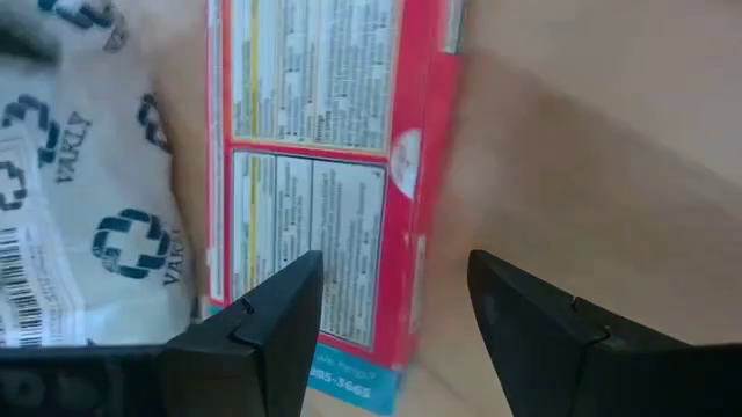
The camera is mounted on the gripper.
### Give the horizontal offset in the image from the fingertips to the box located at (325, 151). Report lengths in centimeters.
left 2.3

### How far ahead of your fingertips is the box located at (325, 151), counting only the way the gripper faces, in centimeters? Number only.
1.0

